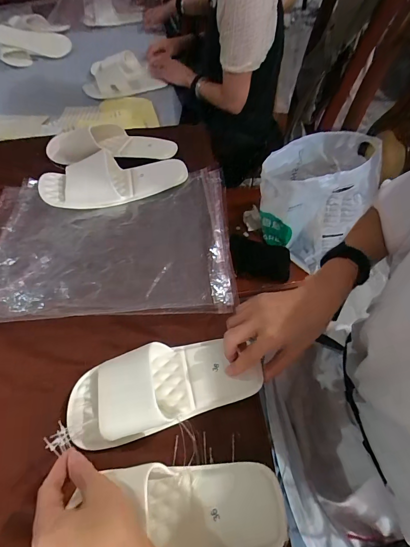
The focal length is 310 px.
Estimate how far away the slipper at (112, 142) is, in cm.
62.3
